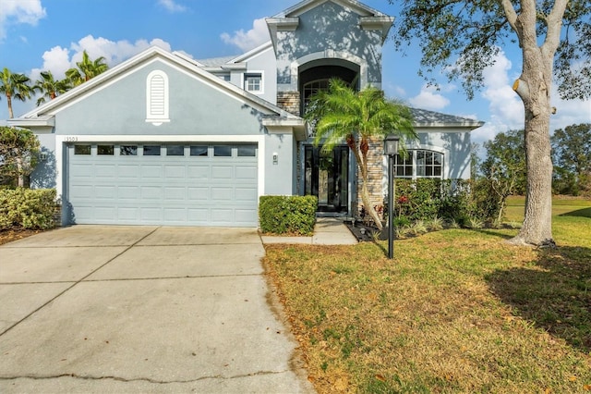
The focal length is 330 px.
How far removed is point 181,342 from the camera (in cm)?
334

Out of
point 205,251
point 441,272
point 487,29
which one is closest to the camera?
point 441,272

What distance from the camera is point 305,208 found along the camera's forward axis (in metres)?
8.91

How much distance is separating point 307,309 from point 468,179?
31.9 ft

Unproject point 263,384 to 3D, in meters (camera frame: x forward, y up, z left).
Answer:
(2.69, -1.53, 0.26)

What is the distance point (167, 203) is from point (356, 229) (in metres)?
5.71

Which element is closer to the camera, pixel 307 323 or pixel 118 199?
pixel 307 323

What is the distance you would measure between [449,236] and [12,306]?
8764mm

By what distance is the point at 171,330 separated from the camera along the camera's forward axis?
360cm

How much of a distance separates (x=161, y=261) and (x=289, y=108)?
778 centimetres

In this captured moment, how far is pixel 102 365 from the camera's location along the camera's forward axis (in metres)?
2.95

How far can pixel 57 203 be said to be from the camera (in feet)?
31.6

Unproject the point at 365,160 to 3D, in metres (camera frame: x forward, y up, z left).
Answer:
(8.82, 0.98, -1.87)

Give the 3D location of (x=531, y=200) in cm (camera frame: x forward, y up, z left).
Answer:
(753, -7, -540)

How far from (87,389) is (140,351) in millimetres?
576

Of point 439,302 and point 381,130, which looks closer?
point 439,302

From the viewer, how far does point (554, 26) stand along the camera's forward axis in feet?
25.0

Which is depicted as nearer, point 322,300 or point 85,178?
point 322,300

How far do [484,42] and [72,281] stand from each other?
1371 centimetres

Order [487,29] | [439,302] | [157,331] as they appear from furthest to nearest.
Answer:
[487,29] → [439,302] → [157,331]

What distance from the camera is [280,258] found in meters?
6.46

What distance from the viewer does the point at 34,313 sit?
13.1ft

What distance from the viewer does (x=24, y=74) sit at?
27.6m
